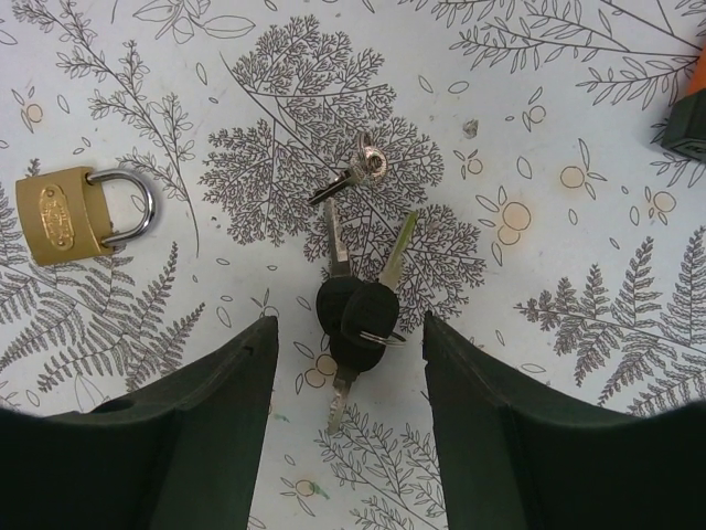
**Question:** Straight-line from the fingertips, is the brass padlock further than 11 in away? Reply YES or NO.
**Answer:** NO

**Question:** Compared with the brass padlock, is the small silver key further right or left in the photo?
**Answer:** right

